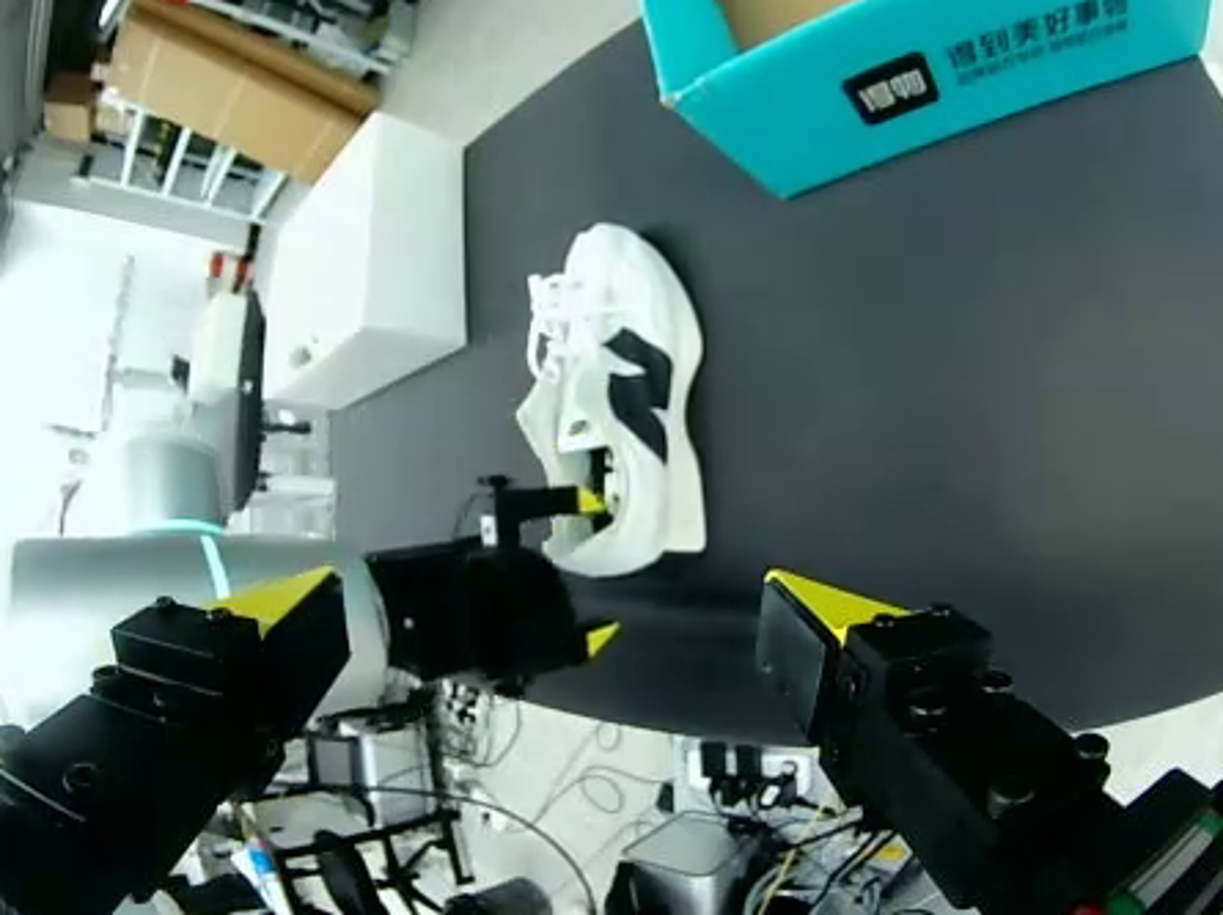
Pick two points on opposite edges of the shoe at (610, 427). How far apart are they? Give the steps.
Physical span ~ 27.8 cm
Edges: (607, 226), (613, 575)
Span in pixels = sqrt((613 - 607)**2 + (575 - 226)**2) = 349 px
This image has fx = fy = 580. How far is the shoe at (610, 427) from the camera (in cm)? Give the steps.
Depth = focal length * physical span / span in pixels = 580 * 27.8 / 349 = 46.2 cm
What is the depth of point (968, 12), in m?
0.21
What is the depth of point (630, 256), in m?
0.46
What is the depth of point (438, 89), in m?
2.70
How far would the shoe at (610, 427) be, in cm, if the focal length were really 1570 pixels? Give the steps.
Depth = focal length * physical span / span in pixels = 1570 * 27.8 / 349 = 125.1 cm
